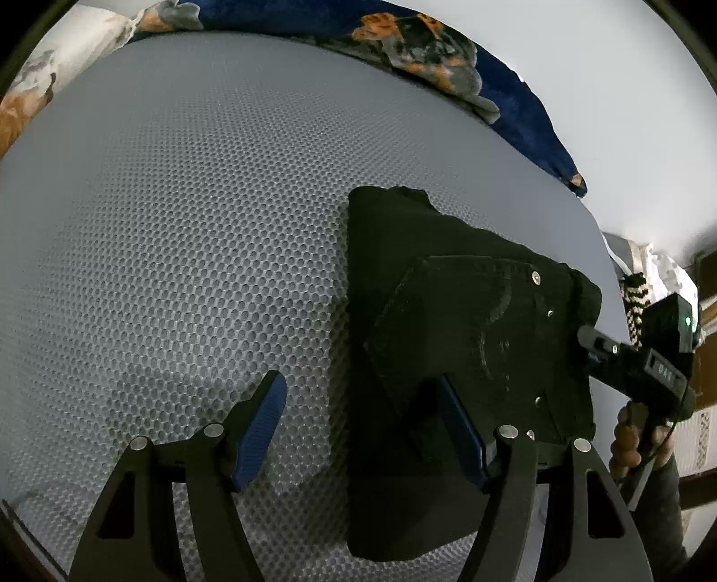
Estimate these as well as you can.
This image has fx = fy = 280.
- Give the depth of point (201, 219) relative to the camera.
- 0.146 metres.
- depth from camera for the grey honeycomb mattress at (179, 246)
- 0.136 metres.
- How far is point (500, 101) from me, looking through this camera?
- 0.331 metres.
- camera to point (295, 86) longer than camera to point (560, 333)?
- Yes.
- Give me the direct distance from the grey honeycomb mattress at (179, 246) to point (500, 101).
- 0.506 metres.
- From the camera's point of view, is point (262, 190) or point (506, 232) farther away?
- Point (506, 232).
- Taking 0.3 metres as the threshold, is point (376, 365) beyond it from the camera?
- No.
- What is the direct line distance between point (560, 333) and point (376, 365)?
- 0.154 metres.
